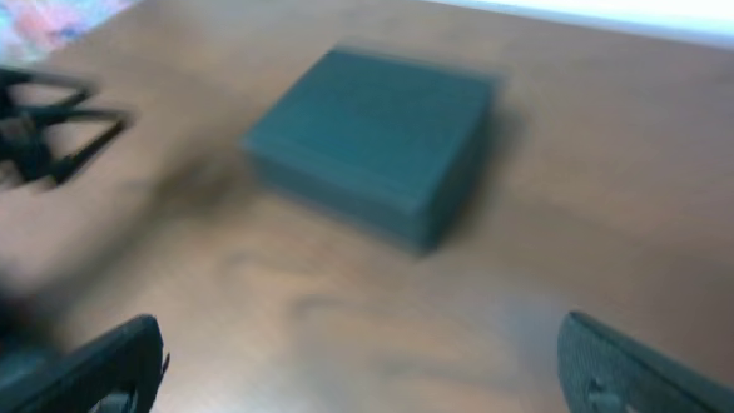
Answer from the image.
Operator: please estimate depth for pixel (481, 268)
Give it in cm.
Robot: Somewhere near 37.1 cm.
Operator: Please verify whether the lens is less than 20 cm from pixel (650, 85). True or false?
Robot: false
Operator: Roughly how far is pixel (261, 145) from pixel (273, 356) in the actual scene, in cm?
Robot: Around 19.5 cm.
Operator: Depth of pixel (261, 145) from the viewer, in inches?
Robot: Looks like 15.5 in.
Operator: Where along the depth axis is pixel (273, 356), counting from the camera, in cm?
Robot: That's 35.0 cm.
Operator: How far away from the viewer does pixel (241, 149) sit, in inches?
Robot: Estimated at 20.4 in.
